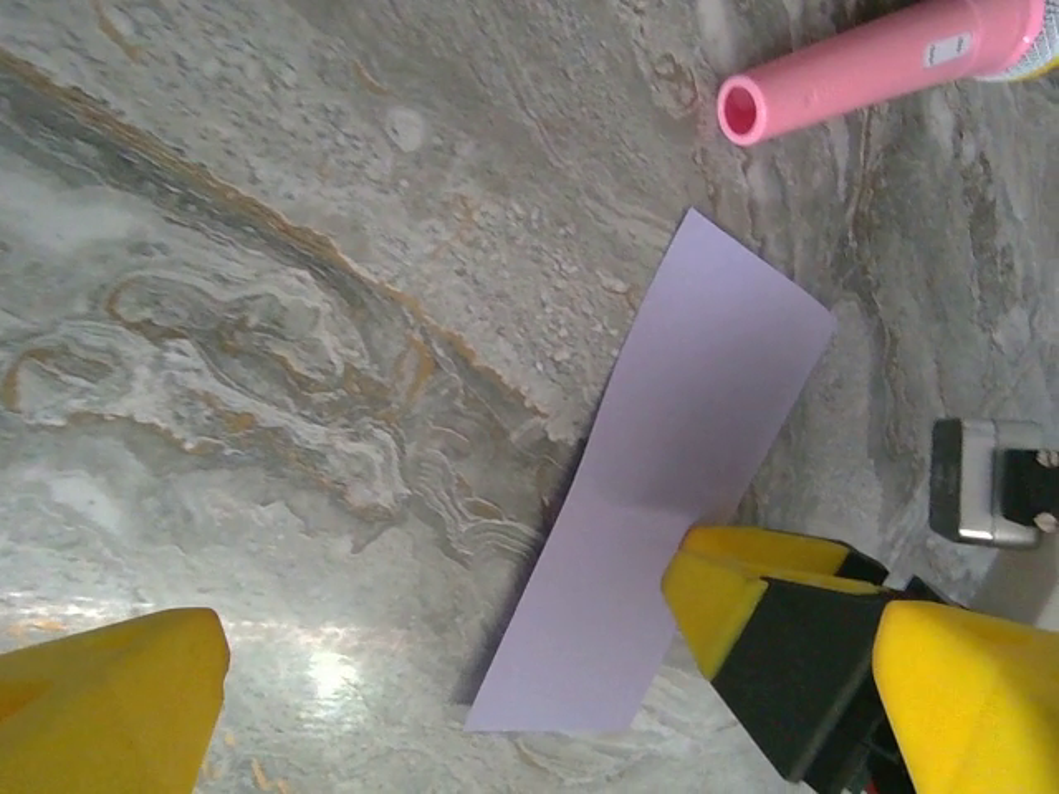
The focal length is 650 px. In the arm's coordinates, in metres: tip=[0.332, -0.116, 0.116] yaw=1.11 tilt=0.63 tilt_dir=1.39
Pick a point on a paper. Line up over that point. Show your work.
Paper: at (725, 343)
Where the gripper would land: (328, 442)
Gap right in the picture ~ 0.154 m
Gap up in the picture ~ 0.009 m
Picture right, in the arm's axes = (cos(yaw), sin(yaw)) = (cos(1.11), sin(1.11)) = (0.445, 0.896)
Picture up, in the arm's axes = (-sin(yaw), cos(yaw)) = (-0.896, 0.445)
Move = gap right * picture right + gap up * picture up = 0.154 * (0.445, 0.896) + 0.009 * (-0.896, 0.445) = (0.060, 0.142) m
Goal = tip + move = (0.332, -0.116) + (0.060, 0.142) = (0.392, 0.026) m
Length of the move = sqrt(0.060**2 + 0.142**2) = 0.154 m
Already lined up (within 0.02 m)? 0.154 >= 0.02, so no
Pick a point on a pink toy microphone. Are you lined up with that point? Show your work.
Pink toy microphone: at (935, 42)
Where the gripper would land: (328, 442)
Gap right in the picture ~ 0.210 m
Gap up in the picture ~ 0.115 m
Picture right, in the arm's axes = (cos(yaw), sin(yaw)) = (cos(1.11), sin(1.11)) = (0.445, 0.896)
Picture up, in the arm's axes = (-sin(yaw), cos(yaw)) = (-0.896, 0.445)
Move = gap right * picture right + gap up * picture up = 0.210 * (0.445, 0.896) + 0.115 * (-0.896, 0.445) = (-0.010, 0.239) m
Goal = tip + move = (0.332, -0.116) + (-0.010, 0.239) = (0.322, 0.123) m
Length of the move = sqrt((-0.010)**2 + 0.239**2) = 0.239 m
Lined up (within 0.02 m)? 0.239 >= 0.02, so no
